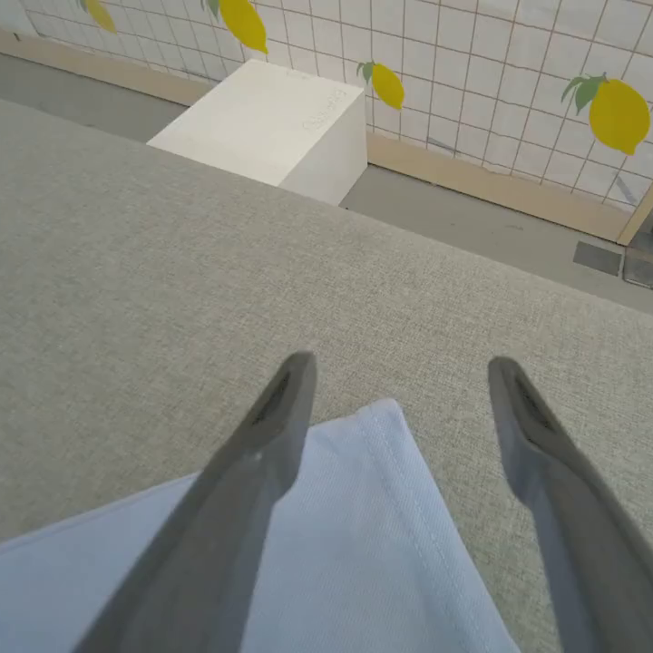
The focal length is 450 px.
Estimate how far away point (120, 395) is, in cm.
17.7
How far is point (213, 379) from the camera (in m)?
0.184
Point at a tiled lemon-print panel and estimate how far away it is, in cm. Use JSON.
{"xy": [531, 81], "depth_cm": 59.8}
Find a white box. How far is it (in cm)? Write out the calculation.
Location: (277, 127)
Edges: (200, 99), (367, 153)
Apparent span = √((367 - 200)² + (153 - 99)²) = 176 px
Actual span ≈ 28.3 cm
Distance = focal length · actual span / apparent span = 450 · 28.3 / 176 = 72.4 cm
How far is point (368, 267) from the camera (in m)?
0.231
